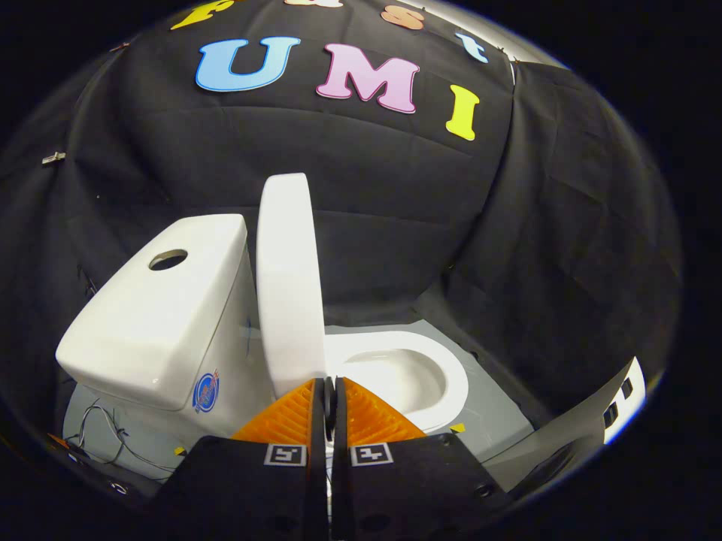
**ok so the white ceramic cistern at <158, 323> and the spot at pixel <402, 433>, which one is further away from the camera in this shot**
the white ceramic cistern at <158, 323>

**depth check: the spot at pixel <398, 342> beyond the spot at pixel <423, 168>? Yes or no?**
no

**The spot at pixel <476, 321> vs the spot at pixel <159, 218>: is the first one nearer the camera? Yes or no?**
no

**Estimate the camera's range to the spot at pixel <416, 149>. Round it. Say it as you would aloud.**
seventy-five centimetres

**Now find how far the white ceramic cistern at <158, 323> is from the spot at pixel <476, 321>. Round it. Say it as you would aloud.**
one hundred twenty-six centimetres

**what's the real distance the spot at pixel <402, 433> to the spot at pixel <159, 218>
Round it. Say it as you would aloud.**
eighty-seven centimetres

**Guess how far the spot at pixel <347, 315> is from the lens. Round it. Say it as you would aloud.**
one hundred ten centimetres

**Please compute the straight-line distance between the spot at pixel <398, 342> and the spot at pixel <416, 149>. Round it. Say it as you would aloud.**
seventy-one centimetres

